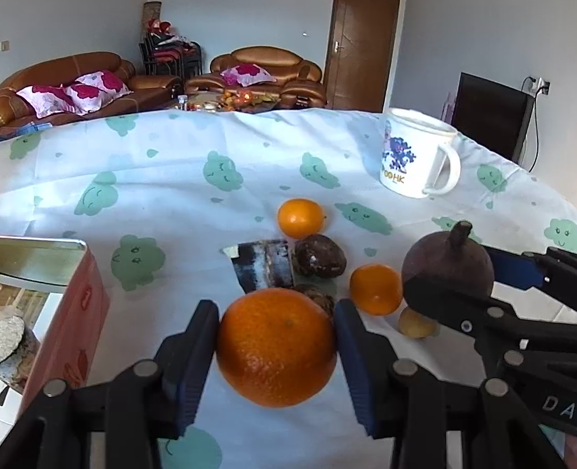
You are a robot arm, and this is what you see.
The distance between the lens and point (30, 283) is 18.0 cm.
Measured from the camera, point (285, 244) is 20.5 cm away.
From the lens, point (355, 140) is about 43.8 cm away.
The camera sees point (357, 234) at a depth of 29.0 cm.
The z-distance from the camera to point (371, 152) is 43.9 cm.
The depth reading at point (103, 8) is 246.6 cm.
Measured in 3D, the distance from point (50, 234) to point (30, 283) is 7.2 cm.
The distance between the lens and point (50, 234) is 23.5 cm.
